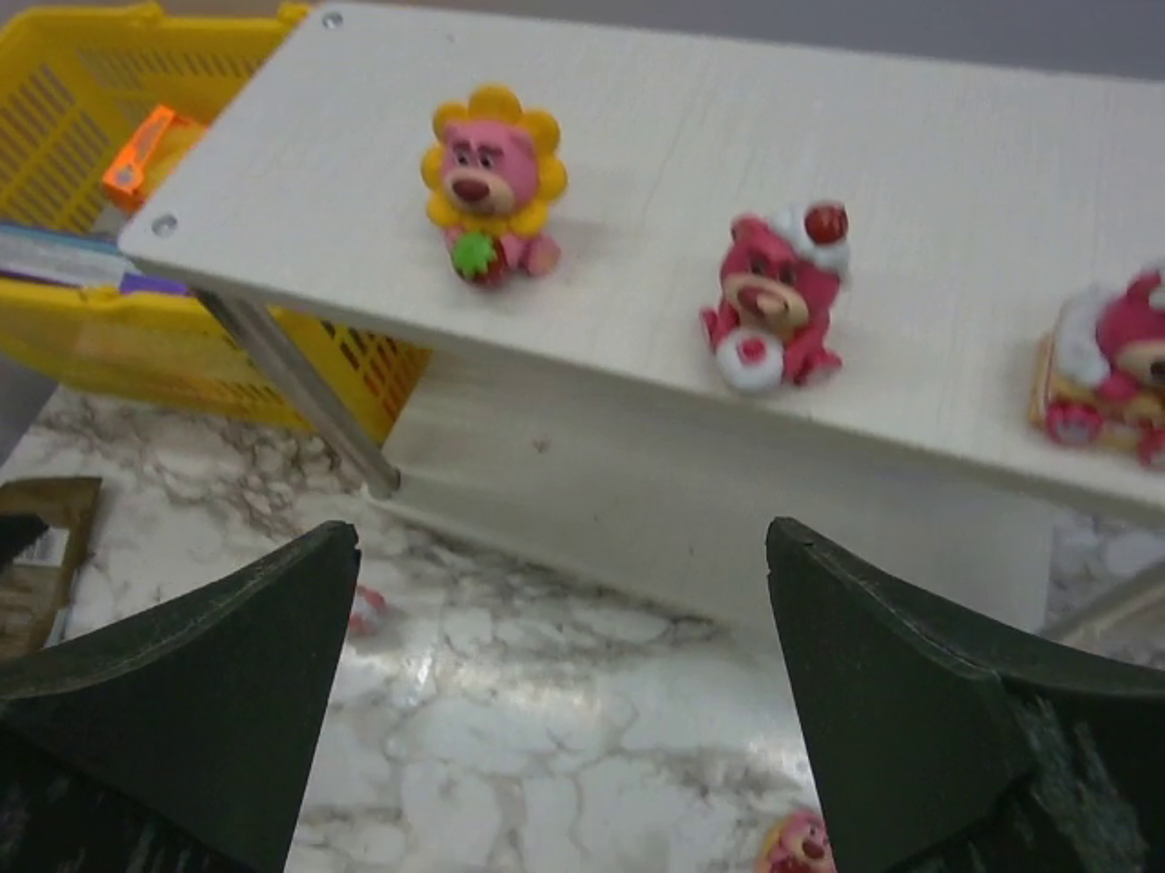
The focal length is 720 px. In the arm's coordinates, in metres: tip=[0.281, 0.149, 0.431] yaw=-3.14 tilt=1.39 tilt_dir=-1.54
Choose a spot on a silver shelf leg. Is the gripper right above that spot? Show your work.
Silver shelf leg: at (248, 322)
Going straight down, the gripper lands at: (662, 754)
Gap right in the picture ≈ -0.193 m
Gap up in the picture ≈ 0.185 m
Picture right, in the arm's axes = (cos(yaw), sin(yaw)) = (cos(-3.14), sin(-3.14)) = (-1.000, -0.002)
Picture up, in the arm's axes = (-sin(yaw), cos(yaw)) = (0.002, -1.000)
Move = gap right × picture right + gap up × picture up = -0.193 × (-1.000, -0.002) + 0.185 × (0.002, -1.000) = (0.193, -0.185) m
Goal = tip + move = (0.281, 0.149) + (0.193, -0.185) = (0.474, -0.036) m
Length of the move = √(0.193² + (-0.185)²) = 0.267 m
Lined up (within 0.02 m)? 0.267 ≥ 0.02, so no
